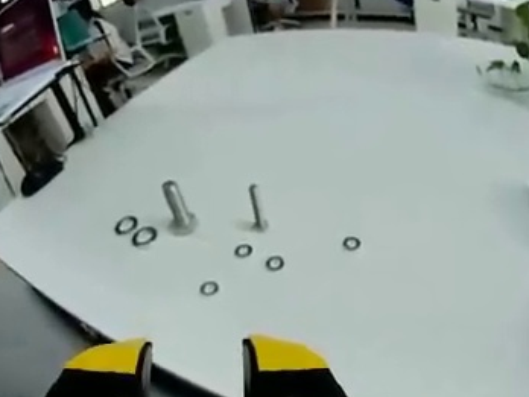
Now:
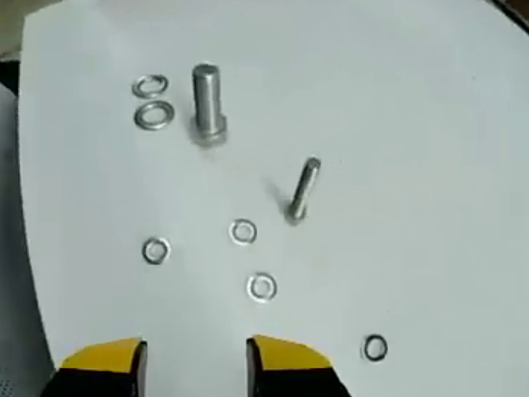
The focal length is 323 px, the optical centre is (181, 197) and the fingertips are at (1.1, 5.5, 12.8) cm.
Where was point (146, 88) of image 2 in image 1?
[124, 227]
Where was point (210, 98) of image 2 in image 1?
[178, 201]
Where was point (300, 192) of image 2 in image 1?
[257, 212]
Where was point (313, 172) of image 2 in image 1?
[256, 192]
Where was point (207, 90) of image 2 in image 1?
[175, 197]
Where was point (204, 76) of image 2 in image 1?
[169, 189]
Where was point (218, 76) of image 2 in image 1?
[176, 185]
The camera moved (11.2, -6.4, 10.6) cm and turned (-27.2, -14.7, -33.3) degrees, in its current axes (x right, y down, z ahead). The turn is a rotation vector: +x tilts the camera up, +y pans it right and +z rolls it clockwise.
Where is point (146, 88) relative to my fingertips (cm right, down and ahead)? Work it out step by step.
In image 1: (124, 227)
Lens distortion: small
Without the rotation = (124, 227) rotated by (27.2, 14.7, 33.3) degrees = (242, 61)
Parallax in x = 242 − 146 = 96 px
Pixels from centre = 242 − 181 = 61 px
Depth = (focal length × move right − pixels from centre × move ahead) / parallax = (323 × 11.2 − 61 × 10.6) / 96 = (3617.6 − 646.6) / 96 = 2971 / 96 = 30.9 cm
Right of the camera ≈ -3.5 cm
Down from the camera ≈ -10.9 cm
Offset = (right, down, depth) − fingertips = (-3.5, -10.9, 30.9) − (1.1, 5.5, 12.8) = (-4.6, -16.4, 18.1) cm
Between the fingers? no
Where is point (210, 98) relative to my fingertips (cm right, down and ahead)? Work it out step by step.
In image 1: (178, 201)
Lens distortion: small
Without the rotation = (178, 201) rotated by (27.2, 14.7, 33.3) degrees = (310, 66)
Parallax in x = 310 − 210 = 100 px
Pixels from centre = 310 − 181 = 129 px
Depth = (focal length × move right − pixels from centre × move ahead) / parallax = (323 × 11.2 − 129 × 10.6) / 100 = (3617.6 − 1367.4) / 100 = 2250.2 / 100 = 22.5 cm
Right of the camera ≈ 2.1 cm
Down from the camera ≈ -7.2 cm
Offset = (right, down, depth) − fingertips = (2.1, -7.2, 22.5) − (1.1, 5.5, 12.8) = (1.0, -12.7, 9.7) cm
Between the fingers? no
